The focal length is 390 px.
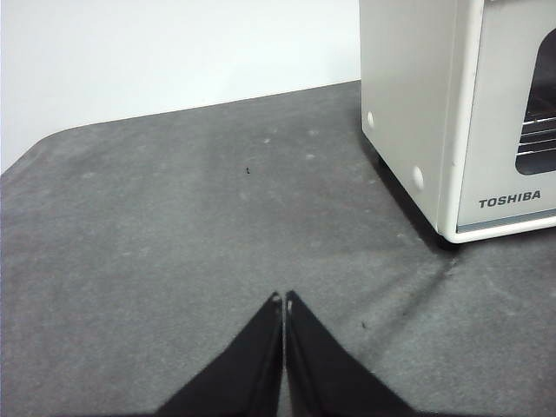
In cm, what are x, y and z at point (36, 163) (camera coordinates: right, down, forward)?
(-36.1, -6.6, 57.9)

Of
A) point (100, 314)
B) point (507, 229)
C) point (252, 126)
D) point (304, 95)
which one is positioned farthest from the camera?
point (304, 95)

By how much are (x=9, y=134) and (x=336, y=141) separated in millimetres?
572

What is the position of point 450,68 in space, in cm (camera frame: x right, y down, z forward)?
(9.2, -7.8, 22.1)

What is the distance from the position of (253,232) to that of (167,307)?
0.102 meters

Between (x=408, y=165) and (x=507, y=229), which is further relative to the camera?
(x=408, y=165)

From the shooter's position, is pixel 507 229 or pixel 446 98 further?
pixel 507 229

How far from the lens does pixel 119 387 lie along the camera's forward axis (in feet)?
0.798

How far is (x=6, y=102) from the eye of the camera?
2.151 feet

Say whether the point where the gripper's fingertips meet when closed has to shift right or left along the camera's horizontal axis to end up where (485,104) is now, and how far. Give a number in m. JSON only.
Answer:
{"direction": "right", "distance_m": 0.111}

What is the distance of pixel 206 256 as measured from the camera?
340 mm

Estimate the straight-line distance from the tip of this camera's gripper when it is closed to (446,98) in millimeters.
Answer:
172

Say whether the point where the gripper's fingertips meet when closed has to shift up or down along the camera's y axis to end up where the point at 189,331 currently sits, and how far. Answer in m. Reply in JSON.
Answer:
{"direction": "down", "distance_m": 0.055}

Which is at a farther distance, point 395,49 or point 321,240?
point 321,240

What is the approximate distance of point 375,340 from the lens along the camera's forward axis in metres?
0.245

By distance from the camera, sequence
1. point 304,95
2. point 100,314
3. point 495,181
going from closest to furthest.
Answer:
point 495,181
point 100,314
point 304,95

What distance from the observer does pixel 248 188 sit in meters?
0.431

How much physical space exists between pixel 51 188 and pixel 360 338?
0.434 metres

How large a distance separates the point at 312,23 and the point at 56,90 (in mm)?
436

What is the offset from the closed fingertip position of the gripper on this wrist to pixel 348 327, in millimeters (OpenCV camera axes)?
(41, 47, 134)

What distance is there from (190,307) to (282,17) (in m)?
0.514

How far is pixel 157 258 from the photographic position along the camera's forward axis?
34.8cm

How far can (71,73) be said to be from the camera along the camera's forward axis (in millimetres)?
644

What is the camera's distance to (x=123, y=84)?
26.04 inches

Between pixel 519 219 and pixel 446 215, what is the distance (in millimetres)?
52

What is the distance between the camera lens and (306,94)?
67.7 cm

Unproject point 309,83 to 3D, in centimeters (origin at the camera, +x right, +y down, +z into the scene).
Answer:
(4.4, -22.1, 69.5)
